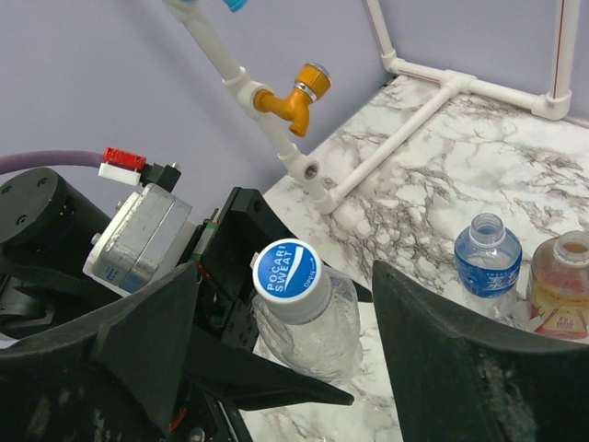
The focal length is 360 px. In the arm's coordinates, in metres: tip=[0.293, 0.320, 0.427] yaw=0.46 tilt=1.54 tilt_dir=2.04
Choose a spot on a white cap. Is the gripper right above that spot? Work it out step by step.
White cap: at (291, 281)
Going straight down, the gripper lands at: (291, 280)
Error right in the image ≈ 0.000 m
Error up in the image ≈ -0.001 m
Image right, in the arm's axes = (cos(yaw), sin(yaw)) = (cos(0.46), sin(0.46)) = (0.896, 0.444)
Image up, in the arm's axes = (-sin(yaw), cos(yaw)) = (-0.444, 0.896)
Move = error right × image right + error up × image up = 0.000 × (0.896, 0.444) + (-0.001) × (-0.444, 0.896) = (0.000, -0.001) m
New position = tip + move = (0.293, 0.320) + (0.000, -0.001) = (0.293, 0.319) m
Distance to move = √(0.000² + (-0.001)²) = 0.001 m
Lined up (within 0.02 m)? 0.001 < 0.02, so yes
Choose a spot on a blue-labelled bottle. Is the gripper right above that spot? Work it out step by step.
Blue-labelled bottle: at (488, 249)
Going straight down, the gripper lands at: (291, 280)
Error right in the image ≈ 0.108 m
Error up in the image ≈ 0.114 m
Image right, in the arm's axes = (cos(yaw), sin(yaw)) = (cos(0.46), sin(0.46)) = (0.896, 0.444)
Image up, in the arm's axes = (-sin(yaw), cos(yaw)) = (-0.444, 0.896)
Move = error right × image right + error up × image up = 0.108 × (0.896, 0.444) + 0.114 × (-0.444, 0.896) = (0.046, 0.150) m
New position = tip + move = (0.293, 0.320) + (0.046, 0.150) = (0.339, 0.470) m
Distance to move = √(0.046² + 0.150²) = 0.157 m
Lined up (within 0.02 m)? 0.157 ≥ 0.02, so no
